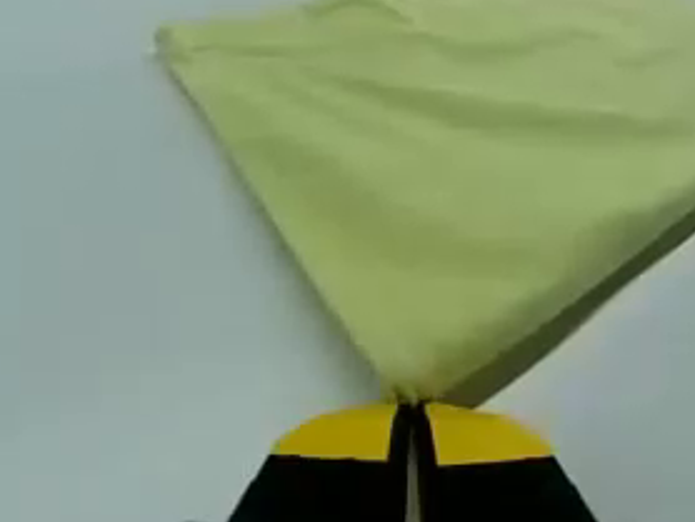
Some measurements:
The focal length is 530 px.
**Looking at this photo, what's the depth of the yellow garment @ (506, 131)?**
About 19.1cm

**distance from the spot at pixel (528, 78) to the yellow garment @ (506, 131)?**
About 4.6cm

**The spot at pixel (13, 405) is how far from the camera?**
About 12.9cm

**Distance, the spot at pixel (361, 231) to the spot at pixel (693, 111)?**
About 17.9cm

